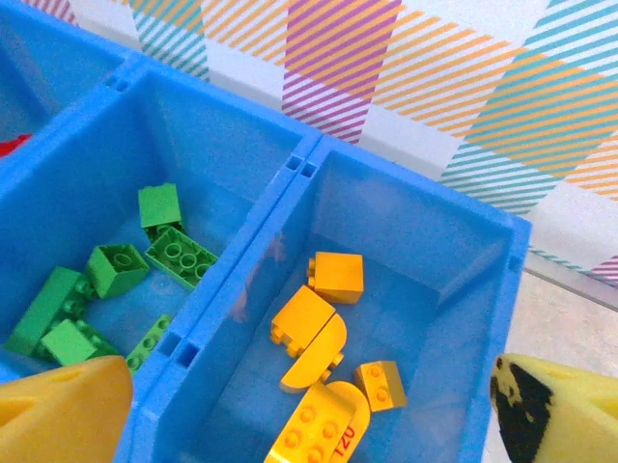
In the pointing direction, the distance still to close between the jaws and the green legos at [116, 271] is 18.5 centimetres.
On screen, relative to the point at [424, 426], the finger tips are higher.
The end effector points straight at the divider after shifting 0.5 centimetres to the left and 0.1 centimetres up.
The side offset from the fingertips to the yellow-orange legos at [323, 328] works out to 1.2 centimetres to the right.
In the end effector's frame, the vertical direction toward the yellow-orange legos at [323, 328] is down.
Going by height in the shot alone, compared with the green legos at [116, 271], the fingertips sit lower.
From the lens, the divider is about 25.2 centimetres away.
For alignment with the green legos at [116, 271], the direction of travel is left.
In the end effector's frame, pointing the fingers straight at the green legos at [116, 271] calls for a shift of 15.1 centimetres to the left and 8.6 centimetres down.
